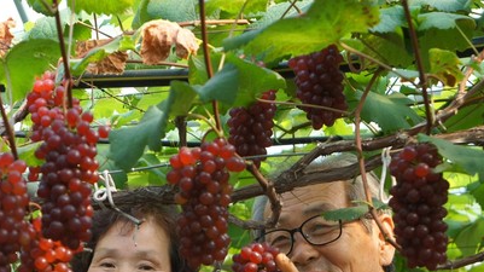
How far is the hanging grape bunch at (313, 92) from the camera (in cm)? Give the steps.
Edge pixels: (313, 52), (331, 126)
Actual size ≈ 11.9 cm
Size in the image = √((331 - 313)² + (126 - 52)²) = 76 px
Focal length ≈ 1590 px
Distance from the camera = focal length · actual size / size in the image = 1590 · 11.9 / 76 = 249.0 cm
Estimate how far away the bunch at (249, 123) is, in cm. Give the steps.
Edge pixels: (268, 91), (257, 165)
Actual size ≈ 10.9 cm
Size in the image = √((268 - 257)² + (165 - 91)²) = 75 px
Distance from the camera = focal length · actual size / size in the image = 1590 · 10.9 / 75 = 231.1 cm
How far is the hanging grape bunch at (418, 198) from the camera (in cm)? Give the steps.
Edge pixels: (418, 142), (418, 267)
Actual size ≈ 15.1 cm
Size in the image = 267 - 142 = 125 px
Distance from the camera = focal length · actual size / size in the image = 1590 · 15.1 / 125 = 192.1 cm
